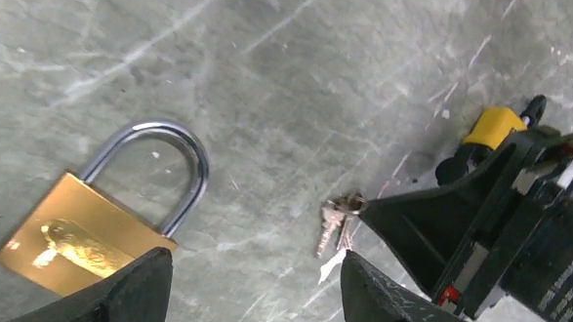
How far is the padlock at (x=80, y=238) from the end of the gripper fingers? Roughly is fine. 9 centimeters
Is the key at (x=333, y=215) positioned to the left or right of the gripper in this frame? right
What is the depth value of the key at (x=333, y=215)? Roughly is fine. 29 centimeters
